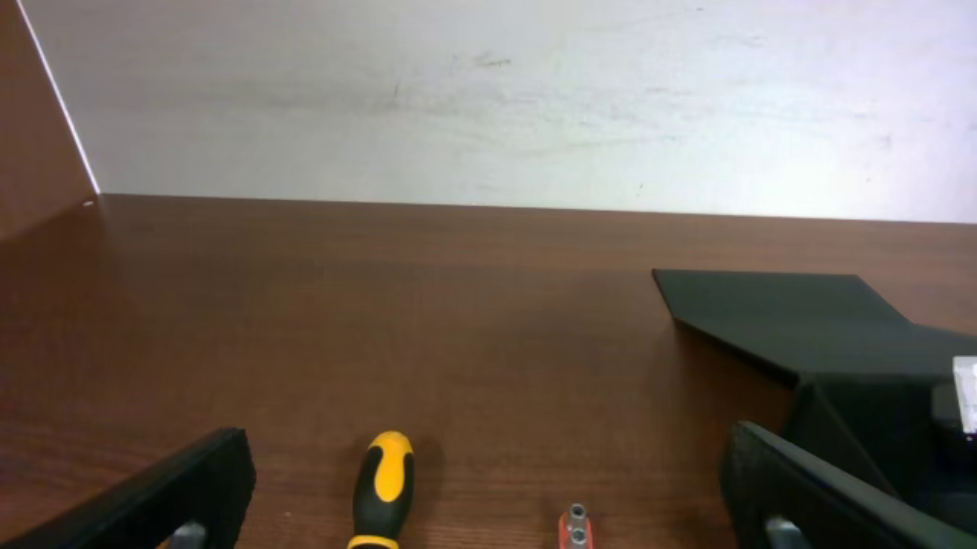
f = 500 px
The off-center distance of the yellow-and-black screwdriver near (385,482) from the gripper centerline is 5.2 cm to the left.
Relative to the camera, the yellow-and-black screwdriver near (385,482) sits at a depth of 24.8 cm.
